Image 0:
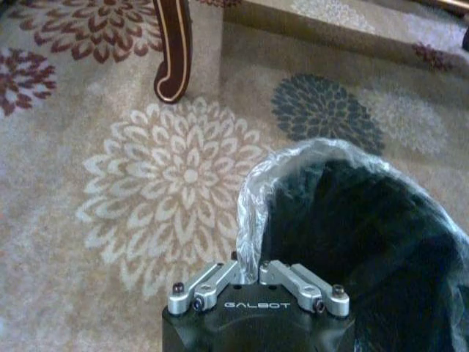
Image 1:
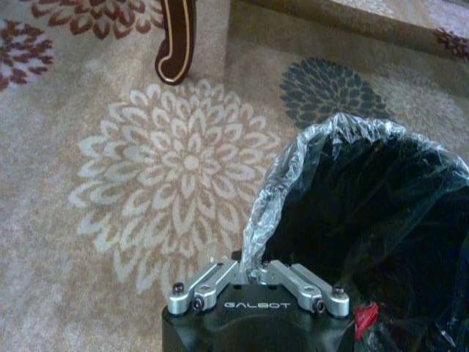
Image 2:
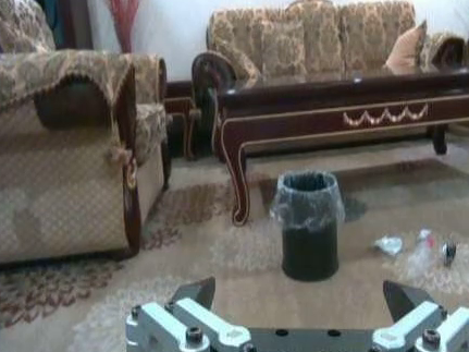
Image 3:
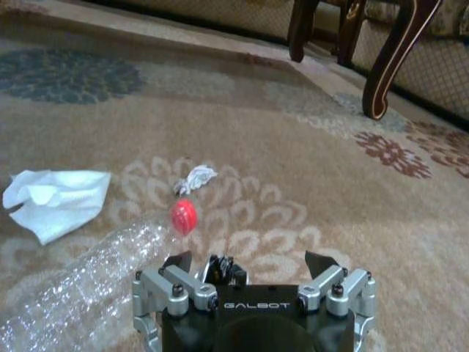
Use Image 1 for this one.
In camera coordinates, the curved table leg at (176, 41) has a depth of 0.538 m.
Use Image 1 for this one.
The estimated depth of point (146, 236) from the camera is 0.416 m.
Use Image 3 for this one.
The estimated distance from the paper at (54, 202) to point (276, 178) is 0.347 m.
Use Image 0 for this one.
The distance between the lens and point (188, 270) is 0.434 m.
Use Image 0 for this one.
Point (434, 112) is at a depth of 0.896 m.
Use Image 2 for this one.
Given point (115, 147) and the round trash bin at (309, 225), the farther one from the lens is point (115, 147).
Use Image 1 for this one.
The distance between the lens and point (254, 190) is 0.506 m.
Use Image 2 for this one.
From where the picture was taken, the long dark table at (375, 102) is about 1.658 m away.
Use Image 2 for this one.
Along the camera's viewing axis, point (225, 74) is 2.729 m out.
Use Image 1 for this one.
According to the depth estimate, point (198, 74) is 0.645 m from the camera.
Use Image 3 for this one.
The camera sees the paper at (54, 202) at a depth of 0.255 m.
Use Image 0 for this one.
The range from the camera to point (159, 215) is 0.475 m.
